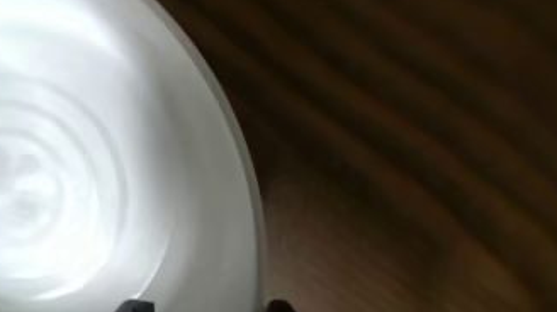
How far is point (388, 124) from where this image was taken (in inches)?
5.34

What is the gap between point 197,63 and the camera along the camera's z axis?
0.126m

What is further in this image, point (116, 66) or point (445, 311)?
point (445, 311)

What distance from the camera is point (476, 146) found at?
13.9cm

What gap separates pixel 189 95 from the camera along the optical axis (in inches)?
5.00

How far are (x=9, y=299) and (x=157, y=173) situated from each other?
0.052 meters

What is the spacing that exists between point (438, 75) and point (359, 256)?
0.156 feet

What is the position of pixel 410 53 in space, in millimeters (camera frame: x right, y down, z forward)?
(30, -24, 133)

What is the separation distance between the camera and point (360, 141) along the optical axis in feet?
0.446

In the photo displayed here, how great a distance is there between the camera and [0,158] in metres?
0.126

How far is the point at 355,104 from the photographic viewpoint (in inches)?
5.27

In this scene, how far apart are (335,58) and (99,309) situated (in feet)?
0.281

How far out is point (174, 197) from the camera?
133mm

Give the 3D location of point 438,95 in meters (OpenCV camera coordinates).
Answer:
(0.037, -0.014, 0.135)

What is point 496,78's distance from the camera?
0.446 ft

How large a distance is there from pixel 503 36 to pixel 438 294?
0.064 m

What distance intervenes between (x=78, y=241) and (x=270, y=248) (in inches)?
1.89

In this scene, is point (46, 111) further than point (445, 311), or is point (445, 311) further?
point (445, 311)

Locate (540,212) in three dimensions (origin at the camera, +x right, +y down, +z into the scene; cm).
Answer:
(6.2, 1.4, 14.4)
